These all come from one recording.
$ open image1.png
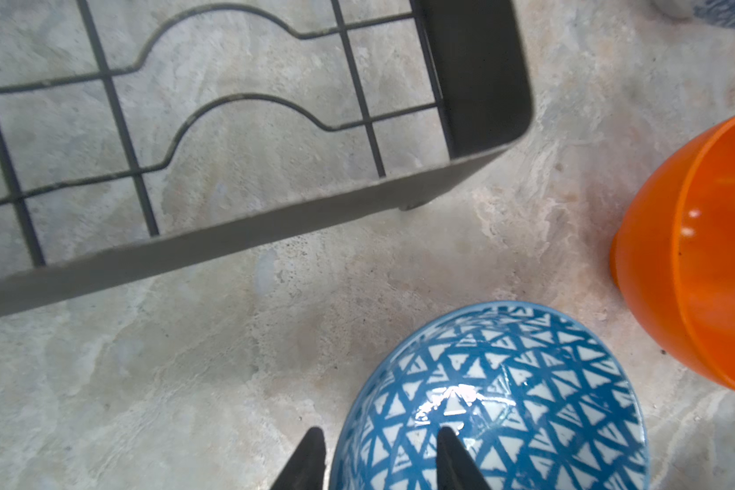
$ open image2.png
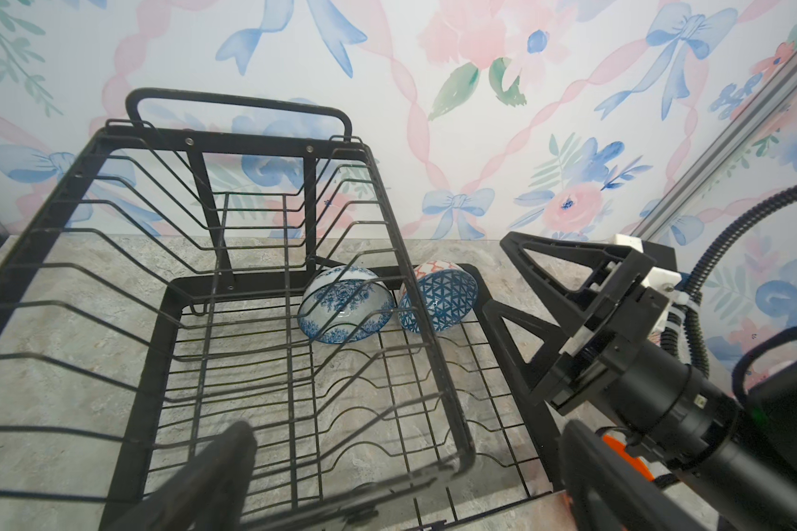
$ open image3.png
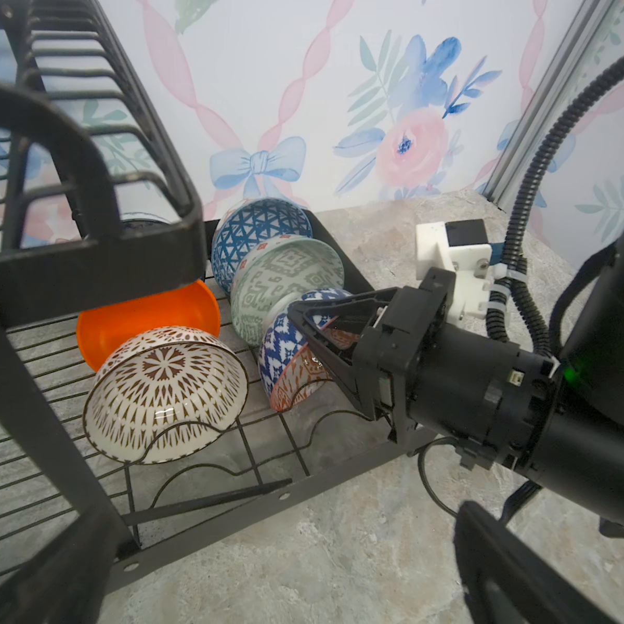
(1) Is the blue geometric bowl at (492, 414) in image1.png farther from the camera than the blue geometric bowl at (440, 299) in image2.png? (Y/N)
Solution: N.
